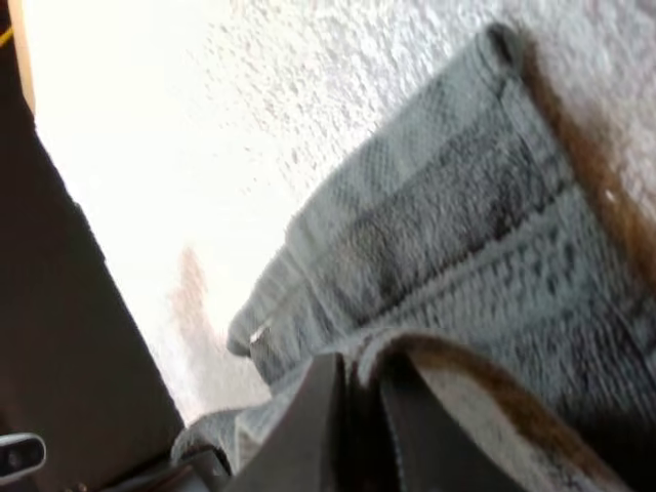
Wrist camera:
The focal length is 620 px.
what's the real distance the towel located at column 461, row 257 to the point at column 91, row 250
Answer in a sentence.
The vector from the towel located at column 461, row 257 to the point at column 91, row 250 has a length of 640mm.
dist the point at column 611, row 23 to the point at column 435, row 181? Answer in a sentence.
The real-world distance between the point at column 611, row 23 and the point at column 435, row 181 is approximately 66mm.
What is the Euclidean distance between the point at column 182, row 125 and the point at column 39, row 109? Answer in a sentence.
distance from the point at column 182, row 125 to the point at column 39, row 109 is roughly 436mm
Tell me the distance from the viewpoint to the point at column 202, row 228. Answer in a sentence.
The point at column 202, row 228 has a depth from the camera of 378mm.
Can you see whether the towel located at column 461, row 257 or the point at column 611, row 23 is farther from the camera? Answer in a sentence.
Ranking the towel located at column 461, row 257 and the point at column 611, row 23 by depth, the farther comes out as the towel located at column 461, row 257.
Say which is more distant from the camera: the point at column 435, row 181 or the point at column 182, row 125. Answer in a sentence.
Seen from the camera, of the point at column 435, row 181 and the point at column 182, row 125 the further one is the point at column 182, row 125.
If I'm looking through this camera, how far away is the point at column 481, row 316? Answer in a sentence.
In camera coordinates, the point at column 481, row 316 has a depth of 179mm.
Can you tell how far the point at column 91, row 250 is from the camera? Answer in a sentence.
The estimated depth of the point at column 91, row 250 from the camera is 733mm.
